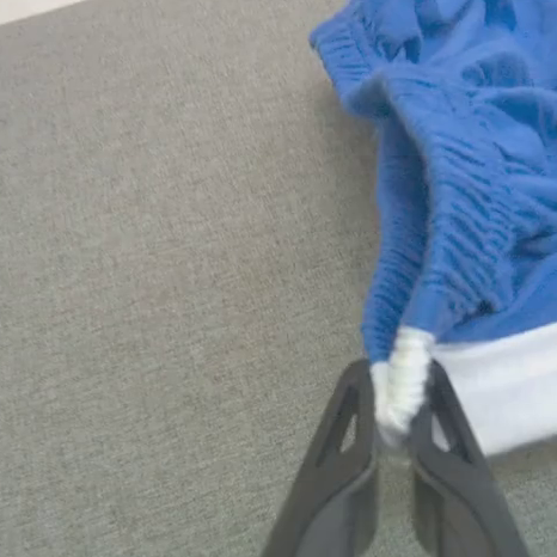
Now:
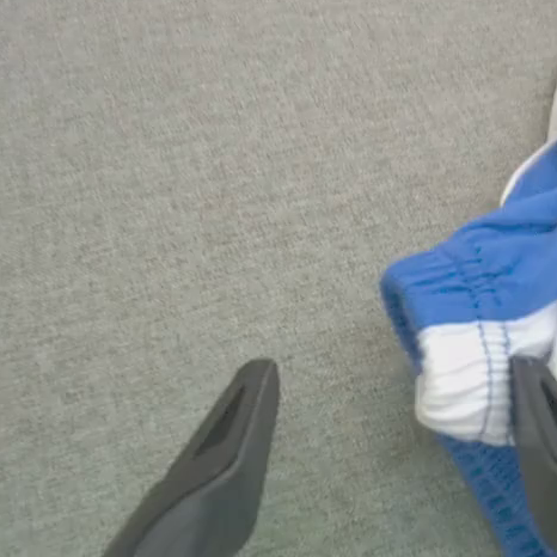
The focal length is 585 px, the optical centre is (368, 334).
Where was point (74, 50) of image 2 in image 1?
[194, 130]
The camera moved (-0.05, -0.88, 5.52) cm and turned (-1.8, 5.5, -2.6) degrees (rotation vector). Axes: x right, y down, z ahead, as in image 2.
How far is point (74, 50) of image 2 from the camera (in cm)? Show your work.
Match in image 1: (194, 130)
Lens distortion: small
Corrected for the turn = (194, 130) rotated by (1.8, -5.5, 2.6) degrees = (139, 92)
Shift in x = 139 - 74 = 65 px
Pixels from centre = 139 - 368 = -229 px
Depth = (focal length * move right - pixels from centre * move ahead) / shift = (585 * (-0.05) - (-229) * 5.52) / 65 = (-29.25 - (-1264.08)) / 65 = 1234.83 / 65 = 19.0 cm
